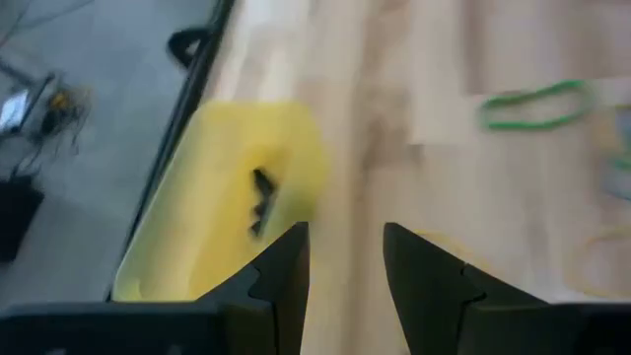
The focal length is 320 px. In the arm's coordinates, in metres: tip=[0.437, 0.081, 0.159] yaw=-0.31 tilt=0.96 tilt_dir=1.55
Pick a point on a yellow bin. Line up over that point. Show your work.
Yellow bin: pixel (193, 246)
Where the gripper would land: (411, 309)
Offset right in the image ≈ -0.199 m
Offset up in the image ≈ 0.071 m
Image right, in the arm's axes = (cos(yaw), sin(yaw)) = (cos(-0.31), sin(-0.31)) = (0.952, -0.305)
Image up, in the arm's axes = (-sin(yaw), cos(yaw)) = (0.305, 0.952)
Move = offset right * image right + offset up * image up = -0.199 * (0.952, -0.305) + 0.071 * (0.305, 0.952) = (-0.168, 0.128) m
New position = tip + move = (0.437, 0.081) + (-0.168, 0.128) = (0.269, 0.209) m
Length of the move = sqrt((-0.168)^2 + 0.128^2) = 0.211 m
Lined up before moving (within 0.02 m)? 0.211 >= 0.02, so no
